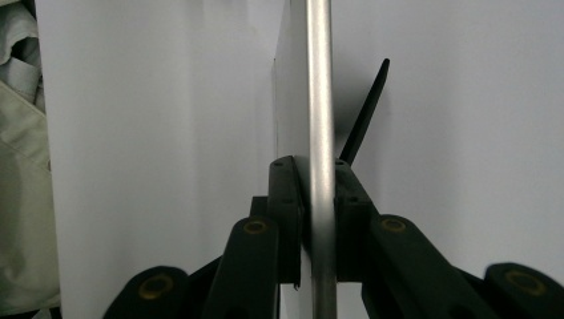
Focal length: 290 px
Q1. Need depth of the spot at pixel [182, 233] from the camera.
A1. It's about 23.1 cm away.

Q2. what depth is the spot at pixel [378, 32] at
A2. It's 21.9 cm away.

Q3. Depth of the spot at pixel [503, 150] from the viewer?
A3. About 22.4 cm from the camera.

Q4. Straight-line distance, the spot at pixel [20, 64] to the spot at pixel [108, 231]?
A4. ~16.7 cm

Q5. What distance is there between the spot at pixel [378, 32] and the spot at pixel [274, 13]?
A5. Best guess: 8.0 cm.

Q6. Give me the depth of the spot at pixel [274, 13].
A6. That's 21.9 cm.

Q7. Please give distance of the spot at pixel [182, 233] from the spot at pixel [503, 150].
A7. Approximately 26.1 cm.

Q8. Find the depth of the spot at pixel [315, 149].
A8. The depth is 7.7 cm.

